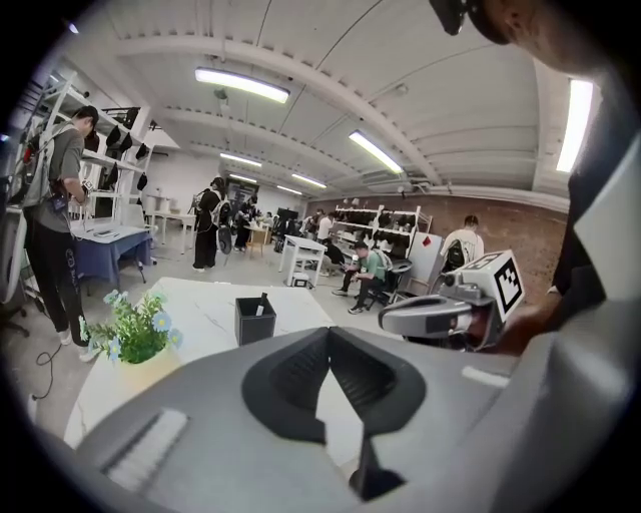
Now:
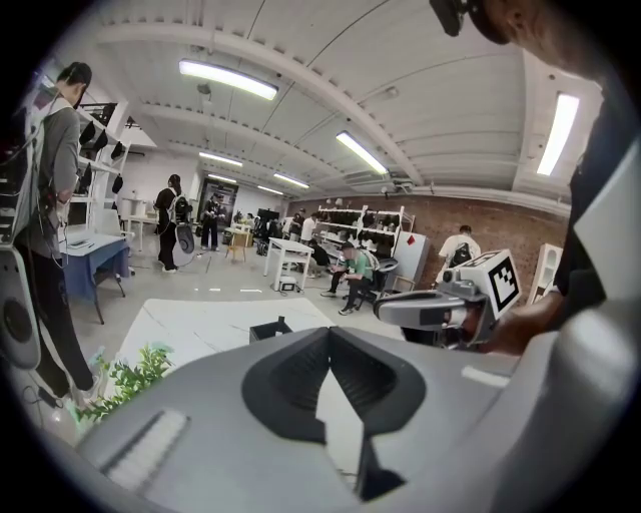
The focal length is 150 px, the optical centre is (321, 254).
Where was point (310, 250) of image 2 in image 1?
[324, 248]
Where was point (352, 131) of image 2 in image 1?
[364, 131]
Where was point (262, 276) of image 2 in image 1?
[277, 271]
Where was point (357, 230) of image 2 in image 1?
[372, 230]
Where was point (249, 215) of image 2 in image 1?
[269, 214]
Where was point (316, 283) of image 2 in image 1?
[330, 281]
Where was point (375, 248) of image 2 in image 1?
[389, 249]
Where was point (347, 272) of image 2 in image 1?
[358, 271]
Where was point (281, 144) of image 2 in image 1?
[298, 145]
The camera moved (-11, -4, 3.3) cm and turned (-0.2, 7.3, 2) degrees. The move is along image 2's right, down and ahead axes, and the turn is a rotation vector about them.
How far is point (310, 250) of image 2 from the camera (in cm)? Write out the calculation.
Match in image 1: (324, 248)
Lens distortion: small
Corrected for the turn = (324, 248) rotated by (0.2, -7.3, -2) degrees = (305, 248)
Parallax in x = 305 - 310 = -5 px, too small to triangulate
Estimated depth: about 254.2 cm
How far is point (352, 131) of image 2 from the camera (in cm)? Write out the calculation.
Match in image 1: (364, 131)
Lens distortion: too large to triangulate
Estimated depth: about 214.3 cm
